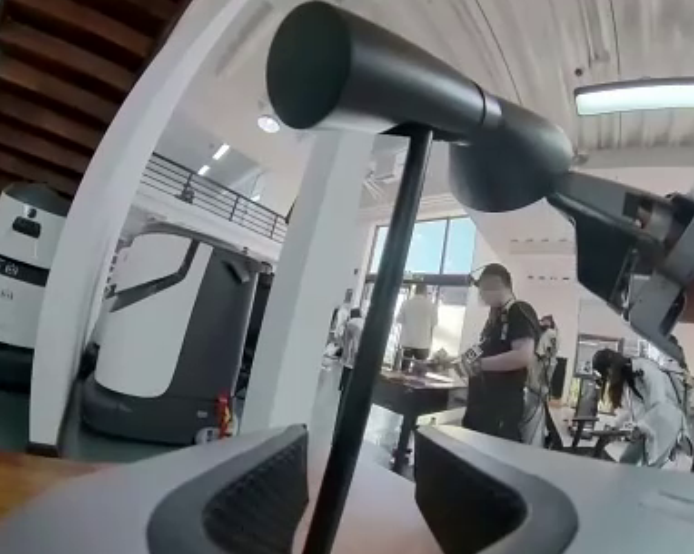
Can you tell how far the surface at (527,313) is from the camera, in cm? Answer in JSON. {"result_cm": 112.1}
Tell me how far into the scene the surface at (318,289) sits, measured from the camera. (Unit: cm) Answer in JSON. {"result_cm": 115.6}
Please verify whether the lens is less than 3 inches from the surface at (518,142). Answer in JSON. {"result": false}
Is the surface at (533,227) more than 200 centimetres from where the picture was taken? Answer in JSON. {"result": true}
